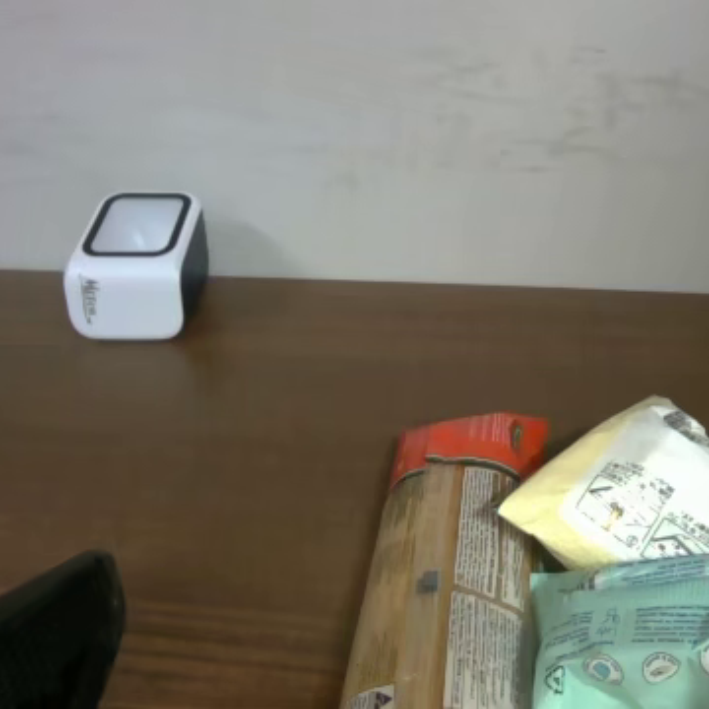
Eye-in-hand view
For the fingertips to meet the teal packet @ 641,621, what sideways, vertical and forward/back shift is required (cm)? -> Should be 7.2 centimeters to the right, 10.4 centimeters down and 9.0 centimeters forward.
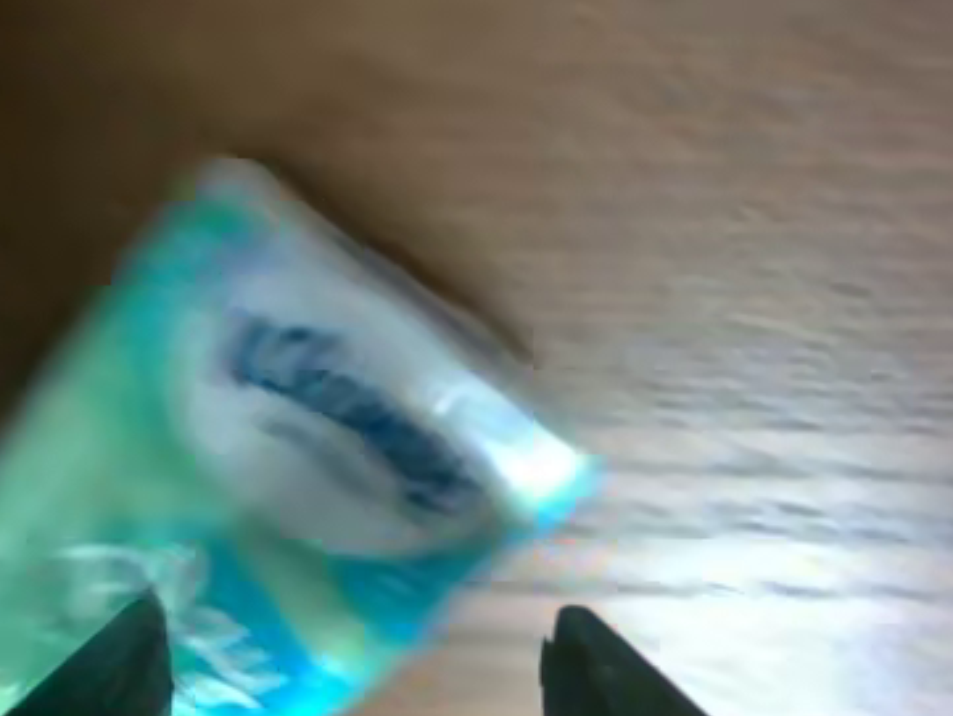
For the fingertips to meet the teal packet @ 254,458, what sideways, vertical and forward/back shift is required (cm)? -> Should be 1.0 centimeters to the left, 2.2 centimeters up and 0.4 centimeters forward.
